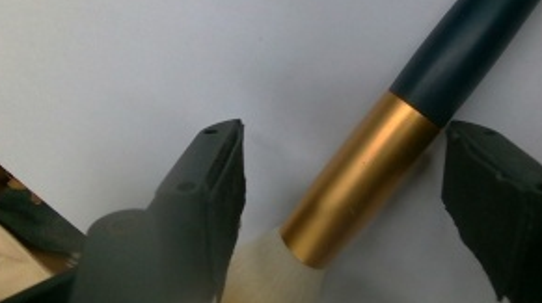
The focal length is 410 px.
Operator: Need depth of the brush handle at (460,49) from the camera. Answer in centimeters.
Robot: 9.5 cm or so.
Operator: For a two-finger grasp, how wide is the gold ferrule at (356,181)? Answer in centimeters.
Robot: 1.7 cm or so.
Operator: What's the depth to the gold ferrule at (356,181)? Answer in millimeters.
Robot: Around 102 mm.
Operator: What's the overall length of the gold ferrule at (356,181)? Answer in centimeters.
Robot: I make the gold ferrule at (356,181) about 4.9 cm.
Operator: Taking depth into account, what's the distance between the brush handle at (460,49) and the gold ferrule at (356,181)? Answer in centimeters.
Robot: Estimated: 4.1 cm.
